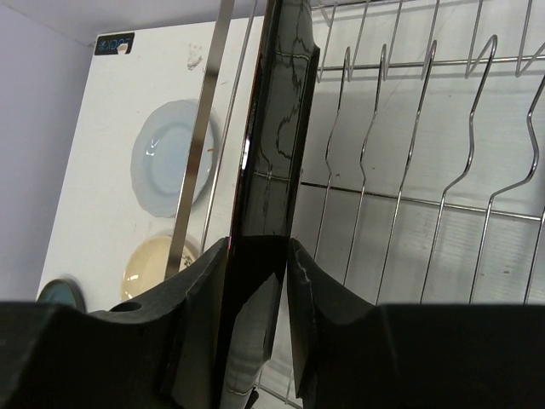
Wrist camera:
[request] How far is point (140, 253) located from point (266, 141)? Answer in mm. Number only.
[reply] 371
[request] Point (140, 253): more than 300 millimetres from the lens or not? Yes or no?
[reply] Yes.
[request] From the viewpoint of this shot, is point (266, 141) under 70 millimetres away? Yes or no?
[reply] No.
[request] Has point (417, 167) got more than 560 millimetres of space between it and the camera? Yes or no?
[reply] No.
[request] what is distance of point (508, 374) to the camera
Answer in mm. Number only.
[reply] 31
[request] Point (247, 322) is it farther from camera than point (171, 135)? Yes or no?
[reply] No.
